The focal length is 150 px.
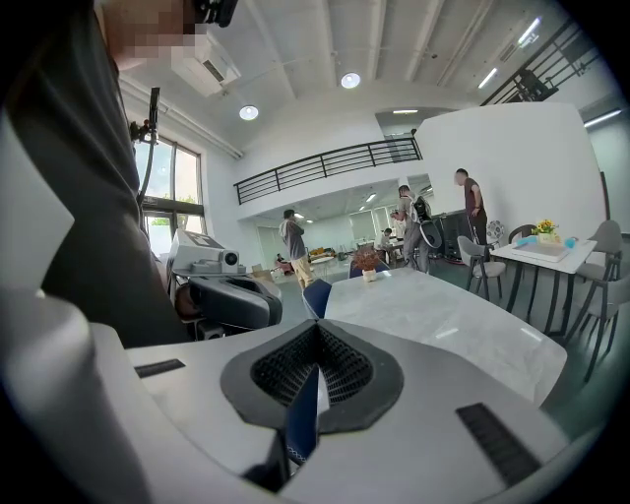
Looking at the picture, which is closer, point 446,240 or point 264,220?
point 446,240

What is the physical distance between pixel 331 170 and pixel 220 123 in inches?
156.35

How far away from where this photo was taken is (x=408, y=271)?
0.990 metres

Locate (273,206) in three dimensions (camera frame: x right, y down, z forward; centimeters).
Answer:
(-132.8, -125.1, 432.1)

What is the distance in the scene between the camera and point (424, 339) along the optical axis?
0.360 m

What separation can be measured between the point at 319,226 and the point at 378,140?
4341 mm

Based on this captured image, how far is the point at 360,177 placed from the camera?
383.0 centimetres

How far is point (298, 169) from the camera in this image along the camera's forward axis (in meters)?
4.150

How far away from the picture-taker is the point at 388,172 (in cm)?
368.5

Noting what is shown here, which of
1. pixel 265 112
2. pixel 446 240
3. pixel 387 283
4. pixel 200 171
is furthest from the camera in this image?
pixel 265 112

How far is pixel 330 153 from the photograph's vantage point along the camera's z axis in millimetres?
3918

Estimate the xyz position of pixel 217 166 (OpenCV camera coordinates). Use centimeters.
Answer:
(-305.0, -246.4, 372.1)

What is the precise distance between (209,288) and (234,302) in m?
0.033

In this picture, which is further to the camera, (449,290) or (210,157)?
(210,157)

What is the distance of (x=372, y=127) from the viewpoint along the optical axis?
12.036 feet

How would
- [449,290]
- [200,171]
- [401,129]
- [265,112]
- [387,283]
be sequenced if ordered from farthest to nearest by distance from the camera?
[401,129]
[265,112]
[200,171]
[387,283]
[449,290]

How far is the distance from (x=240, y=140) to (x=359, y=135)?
4.024 m

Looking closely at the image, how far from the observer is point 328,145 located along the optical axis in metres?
3.917

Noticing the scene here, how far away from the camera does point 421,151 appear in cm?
331.1

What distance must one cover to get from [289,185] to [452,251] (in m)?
4.456

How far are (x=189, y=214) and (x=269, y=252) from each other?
352.3 cm

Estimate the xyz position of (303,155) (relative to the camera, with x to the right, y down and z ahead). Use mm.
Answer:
(-403, -2779, 4049)

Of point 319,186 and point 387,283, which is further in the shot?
point 319,186
